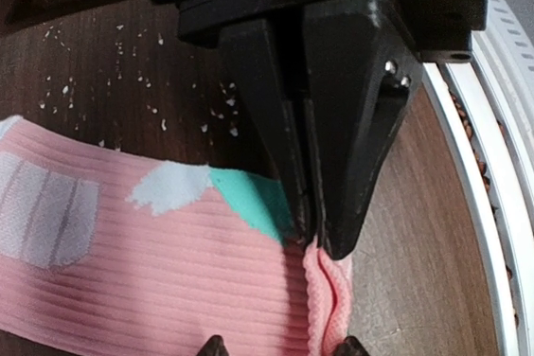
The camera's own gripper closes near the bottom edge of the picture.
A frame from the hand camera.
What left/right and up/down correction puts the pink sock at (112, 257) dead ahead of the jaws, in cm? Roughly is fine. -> left 7, then up 2
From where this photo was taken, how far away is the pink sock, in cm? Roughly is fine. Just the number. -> 11
